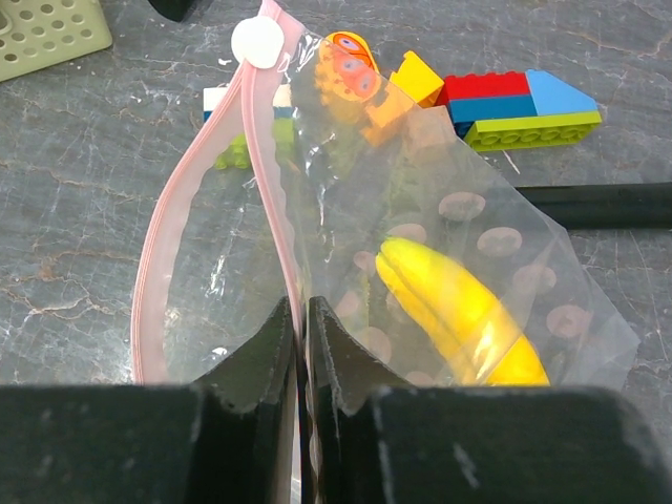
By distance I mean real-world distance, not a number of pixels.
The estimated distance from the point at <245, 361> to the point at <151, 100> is 32.8 centimetres.
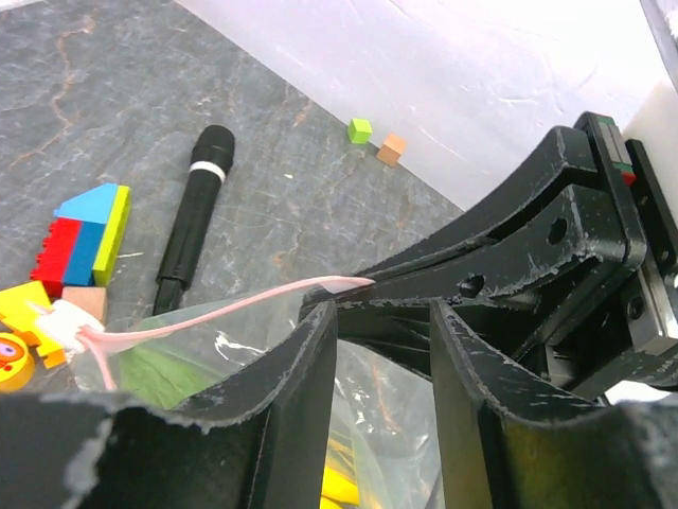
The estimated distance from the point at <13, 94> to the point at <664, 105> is 60.7 centimetres.
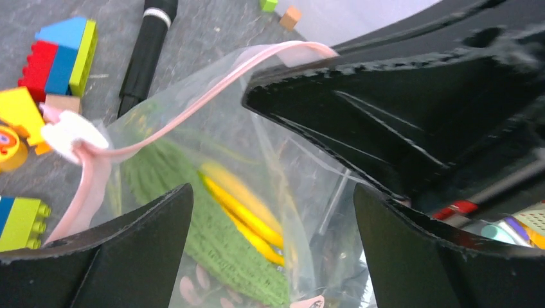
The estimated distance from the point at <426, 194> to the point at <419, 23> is 6.5 centimetres.
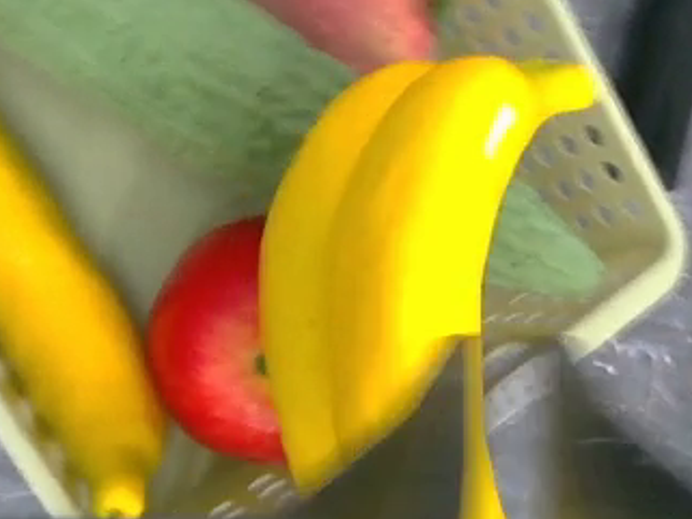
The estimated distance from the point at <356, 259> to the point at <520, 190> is 13.8 centimetres.
